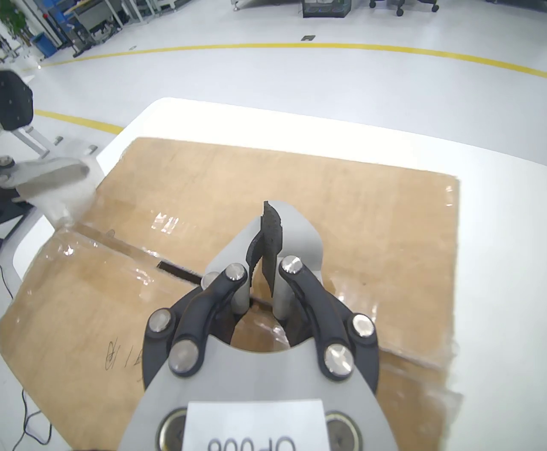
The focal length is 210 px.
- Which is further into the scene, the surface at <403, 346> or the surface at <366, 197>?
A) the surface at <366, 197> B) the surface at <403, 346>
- A) the surface at <366, 197>
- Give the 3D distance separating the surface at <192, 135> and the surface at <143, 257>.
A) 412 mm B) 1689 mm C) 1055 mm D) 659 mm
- A) 412 mm
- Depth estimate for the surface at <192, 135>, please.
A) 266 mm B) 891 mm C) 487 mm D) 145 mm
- C) 487 mm
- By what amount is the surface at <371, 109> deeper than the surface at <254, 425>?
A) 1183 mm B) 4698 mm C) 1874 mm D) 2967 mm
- A) 1183 mm
